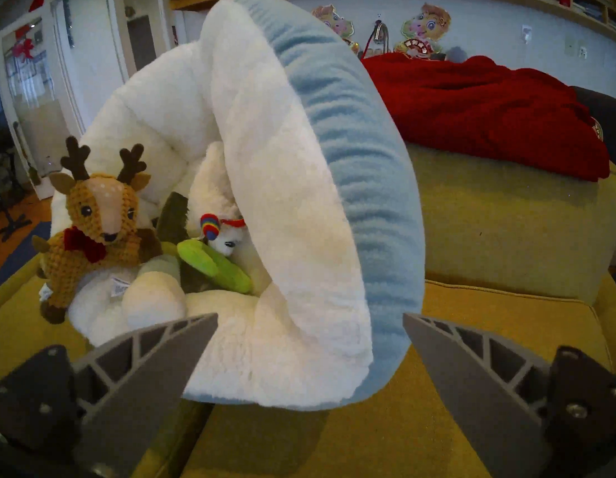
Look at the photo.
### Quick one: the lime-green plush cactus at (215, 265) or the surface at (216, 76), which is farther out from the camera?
The lime-green plush cactus at (215, 265).

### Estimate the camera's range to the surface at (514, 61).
52.3 inches.

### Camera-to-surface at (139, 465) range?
9.9 inches.

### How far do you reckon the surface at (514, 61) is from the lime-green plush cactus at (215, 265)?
78.1 inches.

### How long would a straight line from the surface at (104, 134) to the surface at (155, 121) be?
3.0 inches.

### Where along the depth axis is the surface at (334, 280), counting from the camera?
6.3 inches.

